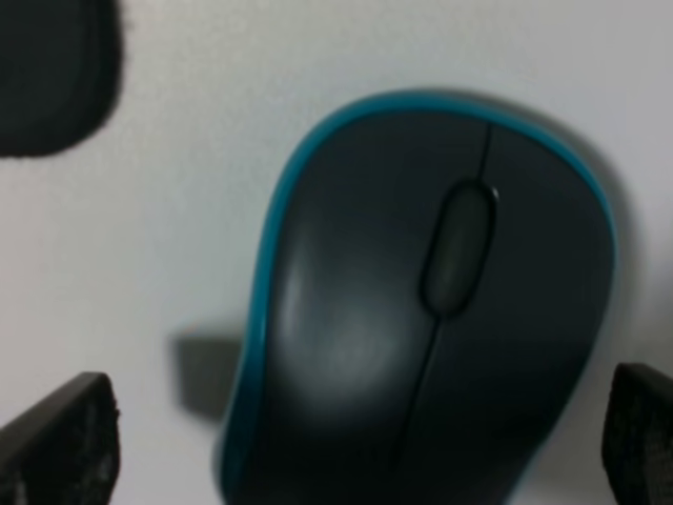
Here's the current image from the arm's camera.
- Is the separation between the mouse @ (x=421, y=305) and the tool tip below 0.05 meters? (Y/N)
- Y.
